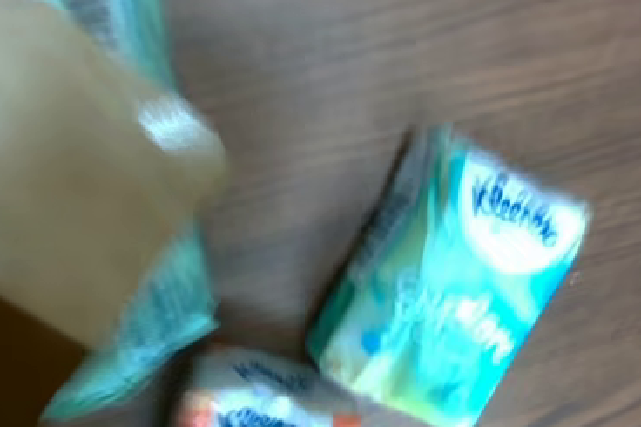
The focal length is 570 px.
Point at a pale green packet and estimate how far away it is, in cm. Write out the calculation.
Pixel: (465, 257)
Edge pixels: (384, 404), (509, 170)
Size in pixels = √((509 − 384)² + (404 − 170)²) = 265 px
Real size ≈ 7.1 cm
Distance = focal length × real size / size in pixels = 570 × 7.1 / 265 = 15.3 cm
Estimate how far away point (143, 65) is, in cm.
12.8
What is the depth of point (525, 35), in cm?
16.1
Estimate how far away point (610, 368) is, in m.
0.199
